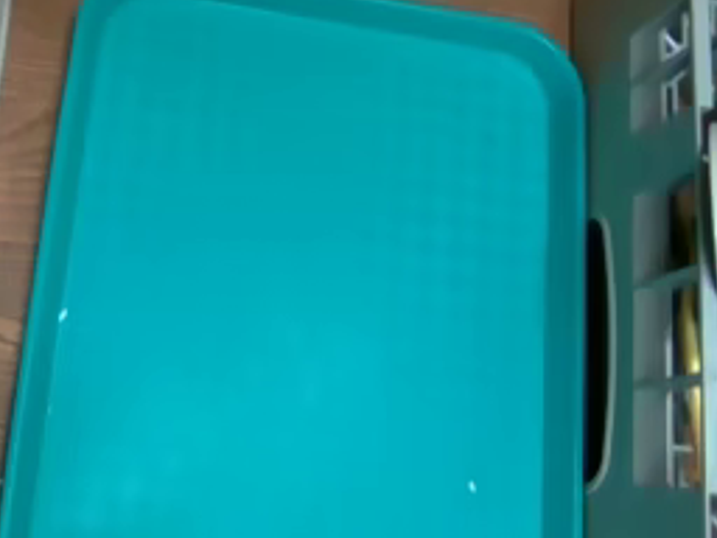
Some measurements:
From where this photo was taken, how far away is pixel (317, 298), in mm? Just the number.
508
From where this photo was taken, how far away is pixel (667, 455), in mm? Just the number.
472
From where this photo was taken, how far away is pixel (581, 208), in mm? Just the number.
559
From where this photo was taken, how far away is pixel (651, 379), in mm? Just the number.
489
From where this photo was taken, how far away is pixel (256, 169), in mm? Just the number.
515
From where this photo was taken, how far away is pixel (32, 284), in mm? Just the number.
460
